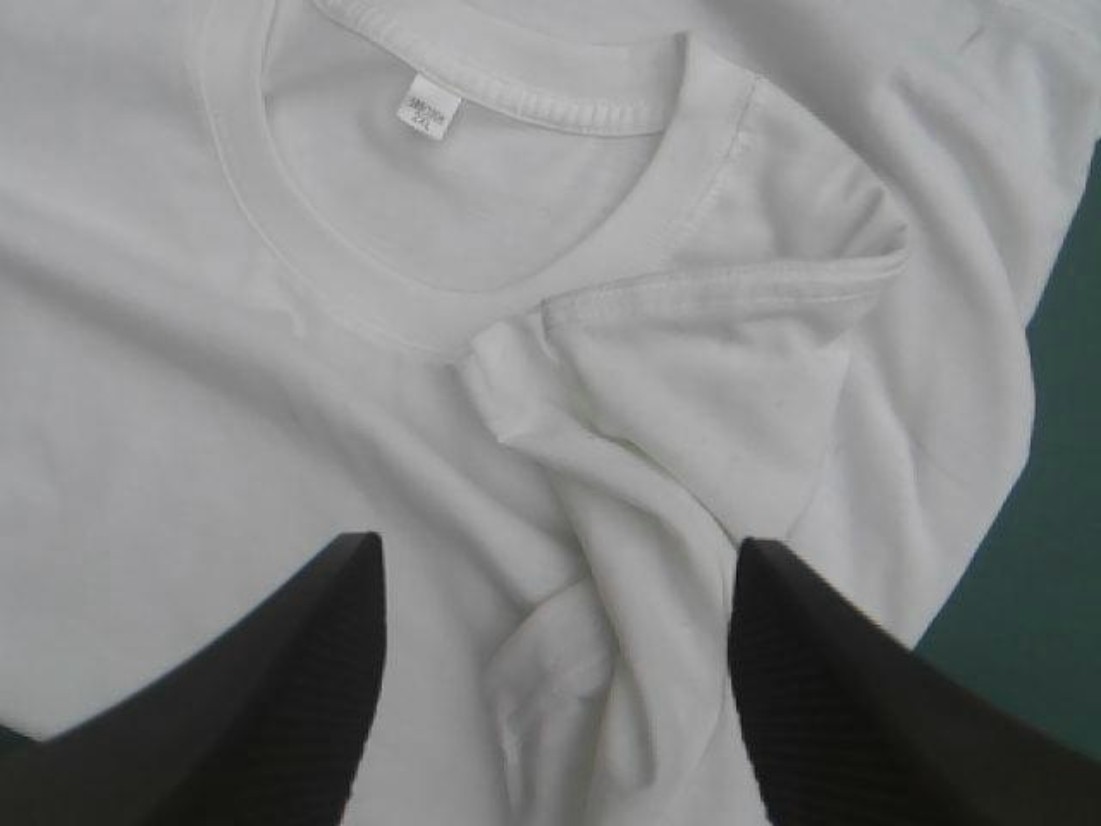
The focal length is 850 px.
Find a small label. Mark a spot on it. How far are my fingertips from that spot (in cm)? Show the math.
Where the fingertips would meet: pixel (557, 596), depth ≈ 12.2 cm
Small label: pixel (430, 107), depth ≈ 27.0 cm
Forward = object depth - fingertip depth = 27.0 - 12.2 = 14.8 cm
Right of the fingertips ≈ -3.9 cm
Down from the fingertips ≈ -11.6 cm
Distance = √(forward² + right² + down²) = √(14.8² + (-3.9)² + (-11.6)²) = 19.2 cm
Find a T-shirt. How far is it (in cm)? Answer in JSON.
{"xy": [563, 296], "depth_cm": 25.0}
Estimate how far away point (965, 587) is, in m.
0.258
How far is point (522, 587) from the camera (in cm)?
26.9
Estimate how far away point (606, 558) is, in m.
0.245
